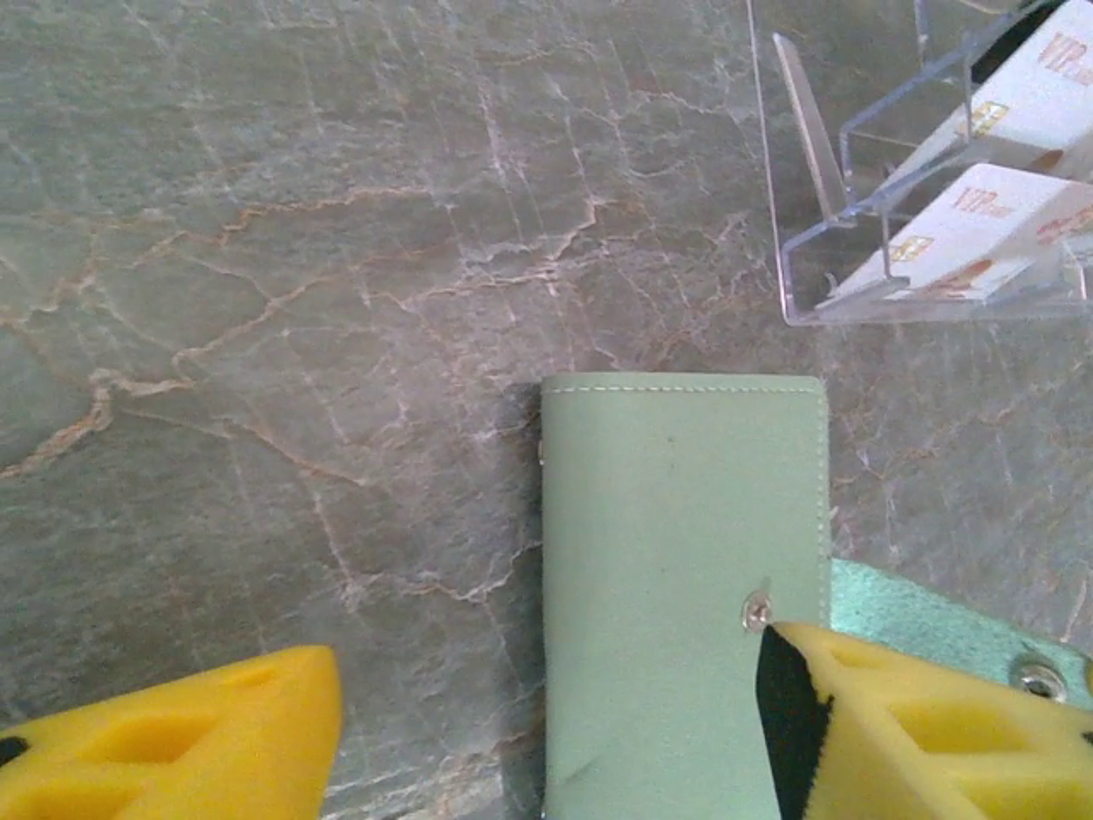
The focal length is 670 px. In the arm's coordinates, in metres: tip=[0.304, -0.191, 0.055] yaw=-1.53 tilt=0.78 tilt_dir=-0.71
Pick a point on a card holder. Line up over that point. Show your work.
Card holder: at (685, 549)
Where the gripper would land: (422, 607)
Offset right in the picture ≈ 0.047 m
Offset up in the picture ≈ 0.010 m
Picture right, in the arm's axes = (cos(yaw), sin(yaw)) = (cos(-1.53), sin(-1.53)) = (0.041, -0.999)
Picture up, in the arm's axes = (-sin(yaw), cos(yaw)) = (0.999, 0.041)
Move = offset right * picture right + offset up * picture up = 0.047 * (0.041, -0.999) + 0.010 * (0.999, 0.041) = (0.012, -0.047) m
Goal = tip + move = (0.304, -0.191) + (0.012, -0.047) = (0.316, -0.238) m
Distance to move = sqrt(0.012^2 + (-0.047)^2) = 0.049 m
Lined up already (within 0.02 m)? 0.049 >= 0.02, so no
